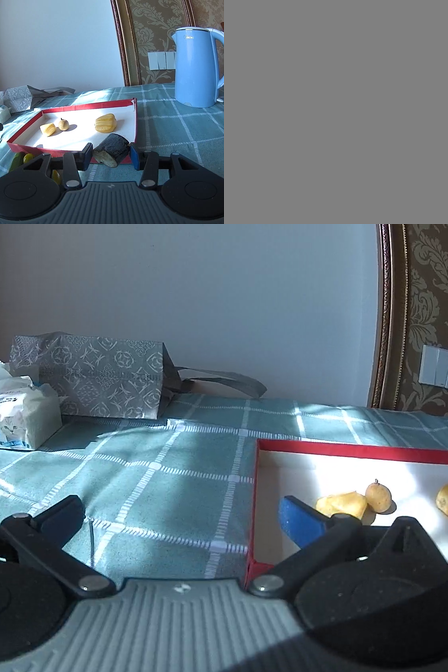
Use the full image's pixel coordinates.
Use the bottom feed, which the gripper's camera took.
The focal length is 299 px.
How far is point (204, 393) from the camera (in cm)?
58.4
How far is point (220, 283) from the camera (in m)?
0.629
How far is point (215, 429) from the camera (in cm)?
42.2
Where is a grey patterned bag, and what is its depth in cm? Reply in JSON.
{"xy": [95, 380], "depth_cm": 45.7}
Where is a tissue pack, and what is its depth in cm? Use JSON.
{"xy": [6, 419], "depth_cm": 35.0}
